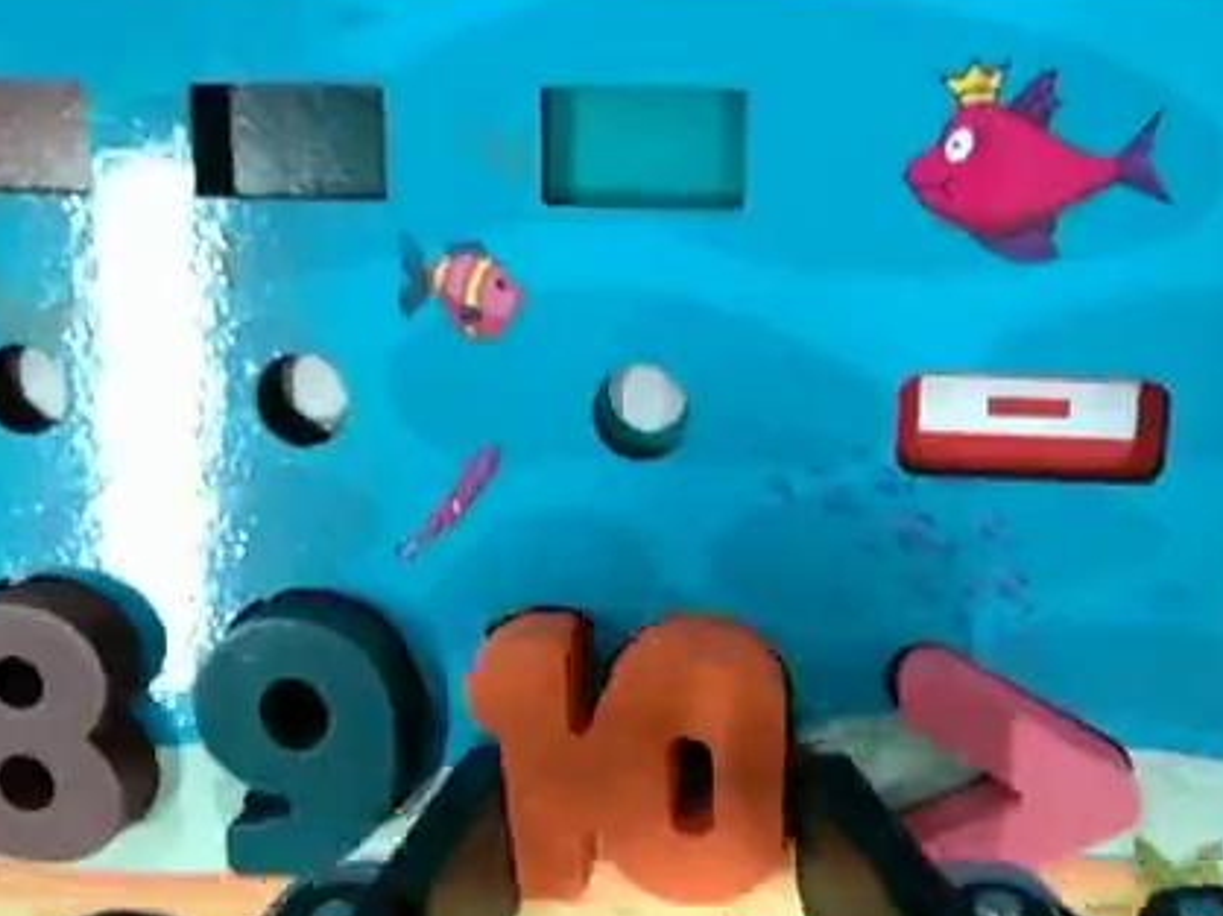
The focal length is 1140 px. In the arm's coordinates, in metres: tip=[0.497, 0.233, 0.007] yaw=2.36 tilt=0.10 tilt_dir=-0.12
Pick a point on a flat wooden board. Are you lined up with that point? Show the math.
Flat wooden board: at (1086, 572)
Spot straight below the gripper: (676, 794)
Error right in the picture ≈ 0.054 m
Error up in the picture ≈ 0.034 m
Picture right, in the arm's axes = (cos(yaw), sin(yaw)) = (cos(2.36), sin(2.36)) = (-0.710, 0.704)
Picture up, in the arm's axes = (-sin(yaw), cos(yaw)) = (-0.704, -0.710)
Move = error right · picture right + error up · picture up = 0.054 · (-0.710, 0.704) + 0.034 · (-0.704, -0.710) = (-0.062, 0.014) m
New position = tip + move = (0.497, 0.233) + (-0.062, 0.014) = (0.435, 0.247) m
Length of the move = √((-0.062)² + 0.014²) = 0.064 m
Lined up (within 0.02 m)? 0.064 ≥ 0.02, so no
